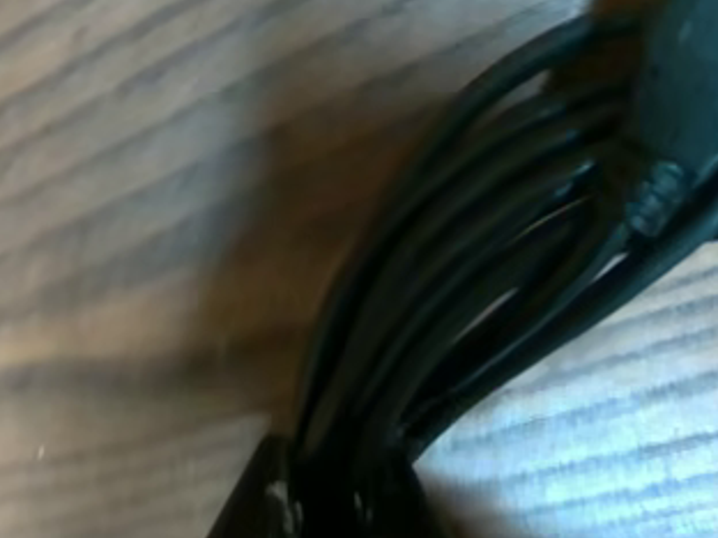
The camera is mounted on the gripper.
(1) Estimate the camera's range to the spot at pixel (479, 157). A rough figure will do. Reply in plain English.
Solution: Approximately 96 millimetres.
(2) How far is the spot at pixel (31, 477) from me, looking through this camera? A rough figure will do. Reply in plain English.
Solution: It's about 117 millimetres away.
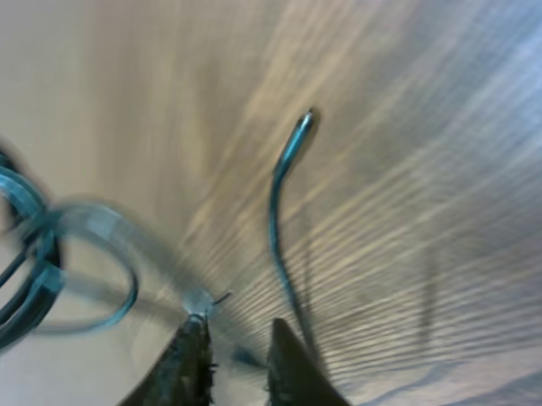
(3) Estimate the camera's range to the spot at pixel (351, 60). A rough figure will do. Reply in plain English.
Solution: Approximately 151 millimetres.
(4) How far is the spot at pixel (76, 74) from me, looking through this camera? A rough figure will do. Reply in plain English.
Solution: It's about 578 millimetres away.
